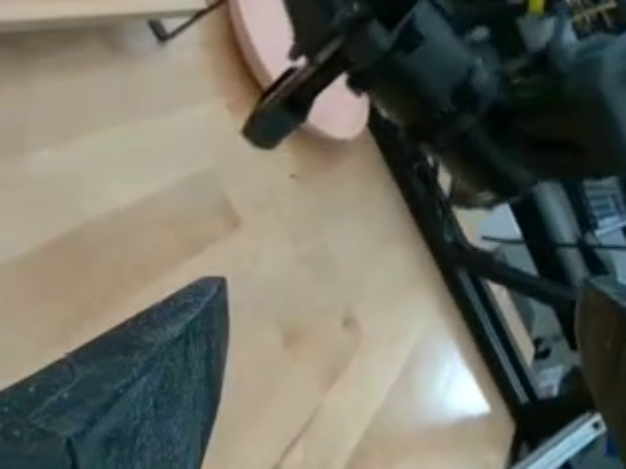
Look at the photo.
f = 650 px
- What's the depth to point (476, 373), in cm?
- 71.7 cm
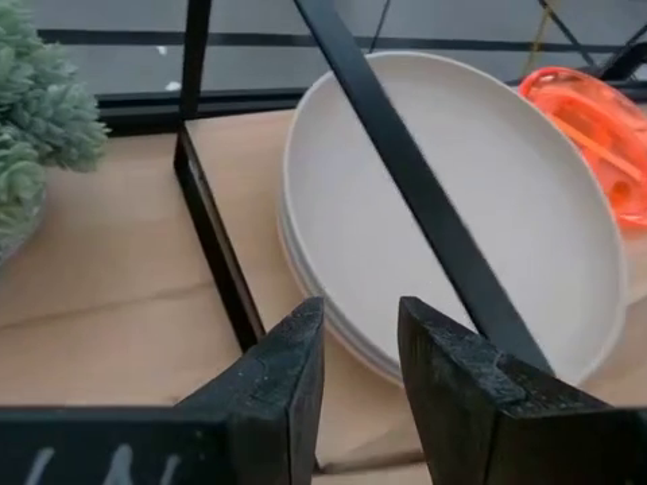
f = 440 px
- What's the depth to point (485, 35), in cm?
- 214.8 cm
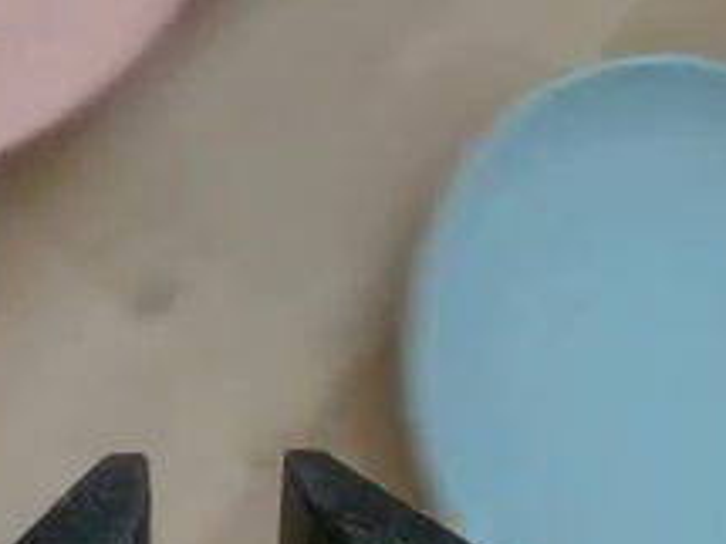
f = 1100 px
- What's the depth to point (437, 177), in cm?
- 32.5 cm
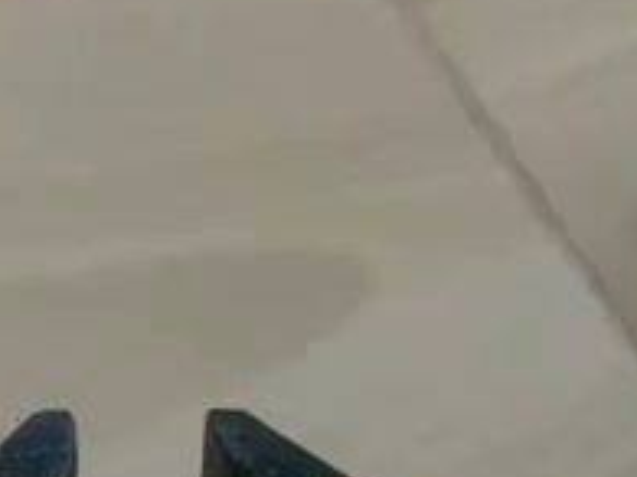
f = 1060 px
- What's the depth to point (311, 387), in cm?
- 20.2 cm
